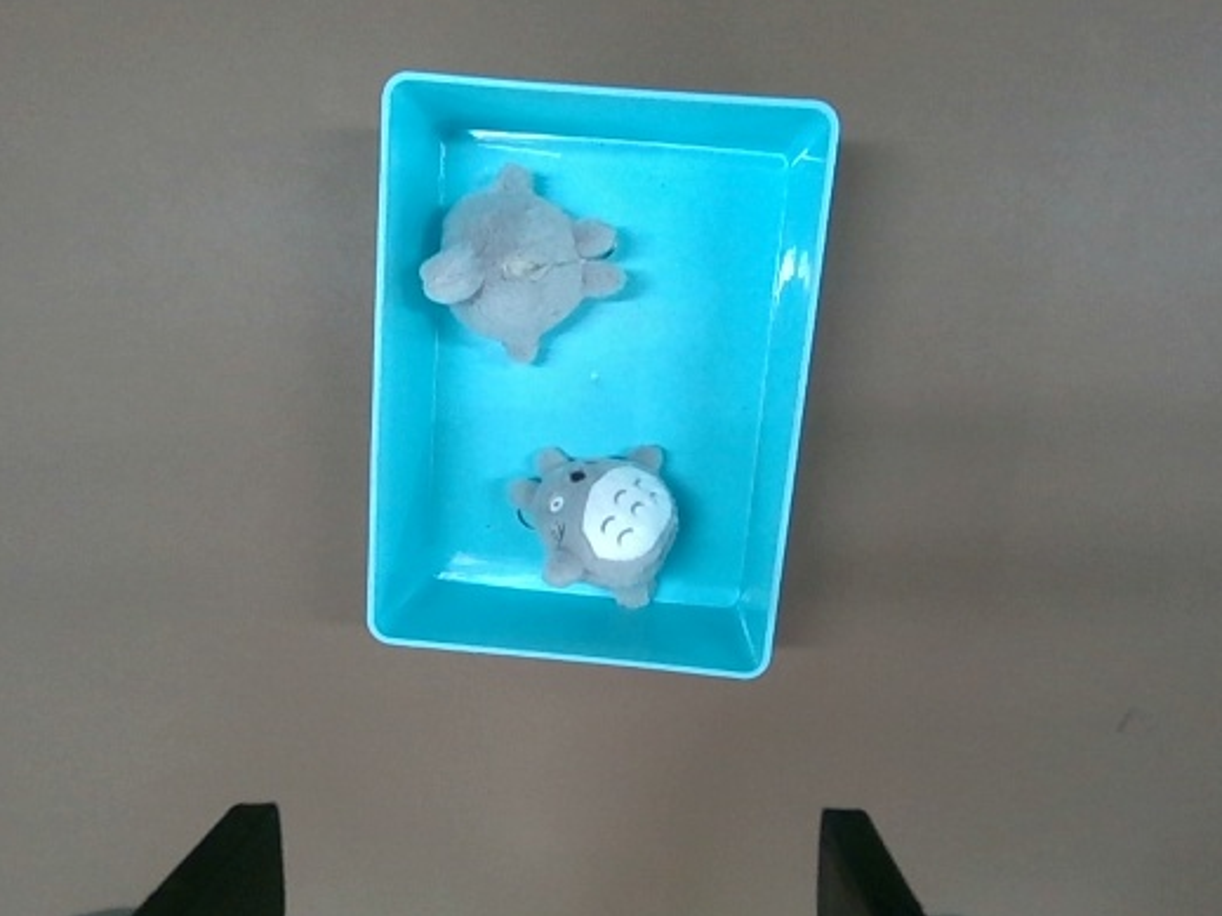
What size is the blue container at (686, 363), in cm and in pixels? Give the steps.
Physical size ≈ 32.8 cm
Edge pixels: (573, 661), (612, 90)
Size in pixels = √((612 - 573)² + (661 - 90)²) = 572 px
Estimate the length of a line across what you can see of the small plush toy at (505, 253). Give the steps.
Physical size ≈ 9.6 cm
Edge pixels: (448, 213), (577, 303)
Size in pixels = √((577 - 448)² + (303 - 213)²) = 157 px
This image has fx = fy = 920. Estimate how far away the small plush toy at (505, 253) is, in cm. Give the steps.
Depth = focal length × physical size / size in pixels = 920 × 9.6 / 157 = 56.3 cm
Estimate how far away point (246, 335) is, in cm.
61.3
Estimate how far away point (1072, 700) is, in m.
0.64
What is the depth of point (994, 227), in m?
0.57
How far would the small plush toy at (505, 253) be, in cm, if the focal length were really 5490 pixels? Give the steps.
Depth = focal length × physical size / size in pixels = 5490 × 9.6 / 157 = 335.7 cm
